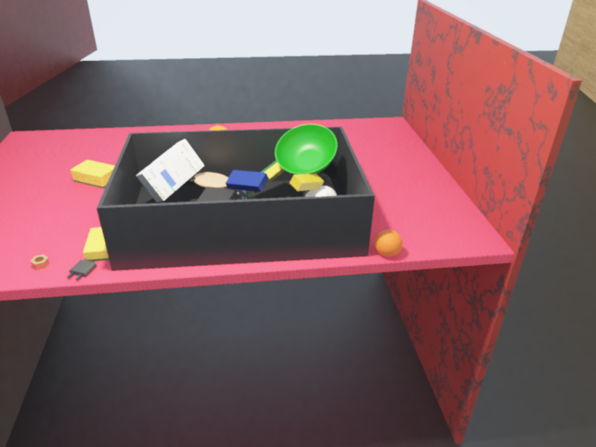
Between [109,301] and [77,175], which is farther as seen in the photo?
[109,301]

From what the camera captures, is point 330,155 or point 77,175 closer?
point 330,155

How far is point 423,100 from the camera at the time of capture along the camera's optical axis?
1.74 metres

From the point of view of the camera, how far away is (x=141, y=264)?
1.14m

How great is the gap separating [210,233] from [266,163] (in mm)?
418

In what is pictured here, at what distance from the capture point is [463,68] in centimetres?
142.2

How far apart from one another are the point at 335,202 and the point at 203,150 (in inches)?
19.83

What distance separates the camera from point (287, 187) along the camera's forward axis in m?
1.47

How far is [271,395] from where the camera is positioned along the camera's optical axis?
5.870ft

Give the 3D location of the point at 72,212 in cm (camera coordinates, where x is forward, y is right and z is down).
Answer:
(134.4, -61.0, -2.9)

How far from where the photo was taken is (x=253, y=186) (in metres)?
1.22

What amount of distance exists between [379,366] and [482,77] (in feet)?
3.67

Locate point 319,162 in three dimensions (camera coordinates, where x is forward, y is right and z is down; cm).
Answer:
(133.5, 5.9, -16.3)

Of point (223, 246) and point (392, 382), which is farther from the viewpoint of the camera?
point (392, 382)

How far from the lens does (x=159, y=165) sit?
4.233 ft

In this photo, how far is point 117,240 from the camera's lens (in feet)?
3.59

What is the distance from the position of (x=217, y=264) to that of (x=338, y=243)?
288mm
